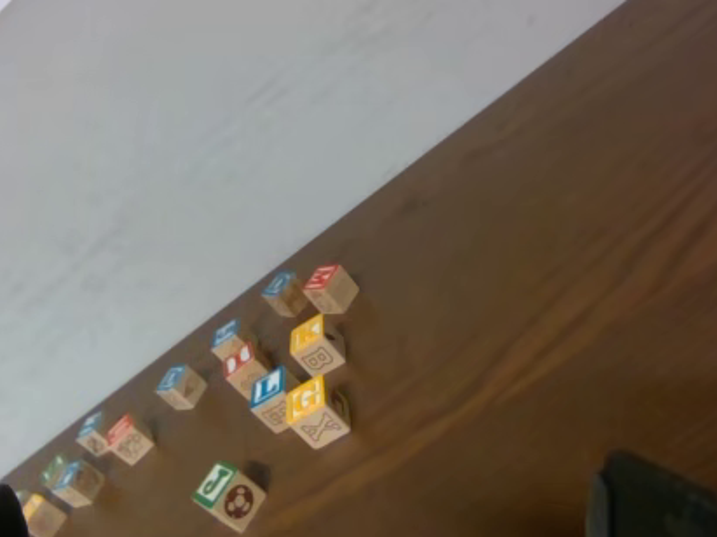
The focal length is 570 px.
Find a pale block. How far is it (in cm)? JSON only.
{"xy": [318, 412], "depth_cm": 35.4}
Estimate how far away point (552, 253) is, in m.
0.360
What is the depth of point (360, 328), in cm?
44.1
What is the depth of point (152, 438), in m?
0.528
